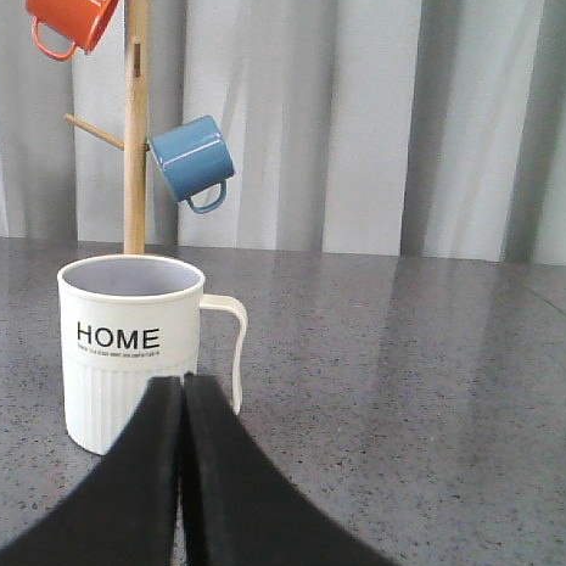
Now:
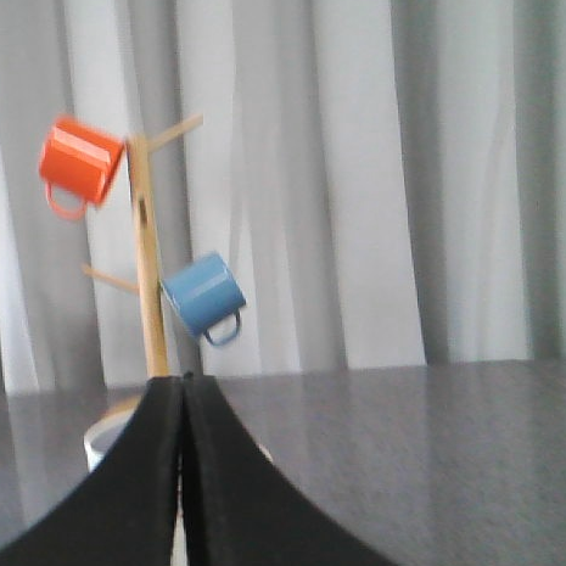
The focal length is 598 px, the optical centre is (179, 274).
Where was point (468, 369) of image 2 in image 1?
[439, 263]
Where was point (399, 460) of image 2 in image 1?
[358, 334]
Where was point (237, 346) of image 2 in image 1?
[218, 215]
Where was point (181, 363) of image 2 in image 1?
[158, 228]
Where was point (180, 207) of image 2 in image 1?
[175, 61]
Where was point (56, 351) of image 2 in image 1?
[30, 201]
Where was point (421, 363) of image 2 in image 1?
[395, 253]
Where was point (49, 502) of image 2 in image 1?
[10, 334]
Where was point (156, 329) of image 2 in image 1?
[134, 183]
